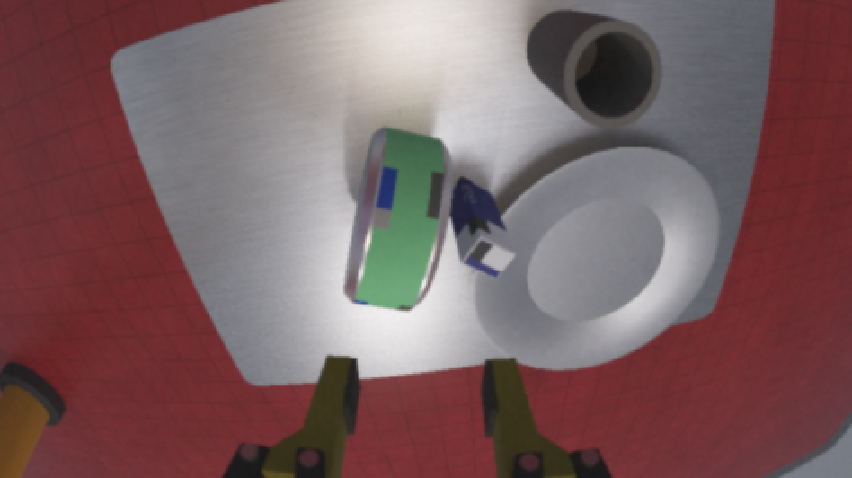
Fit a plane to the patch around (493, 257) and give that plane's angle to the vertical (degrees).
89
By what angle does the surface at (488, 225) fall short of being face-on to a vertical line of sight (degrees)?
90
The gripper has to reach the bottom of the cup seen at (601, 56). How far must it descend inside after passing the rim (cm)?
6
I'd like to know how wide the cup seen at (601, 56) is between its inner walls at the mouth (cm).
4
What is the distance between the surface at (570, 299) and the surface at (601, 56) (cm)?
17
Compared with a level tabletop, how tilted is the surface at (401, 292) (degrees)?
14
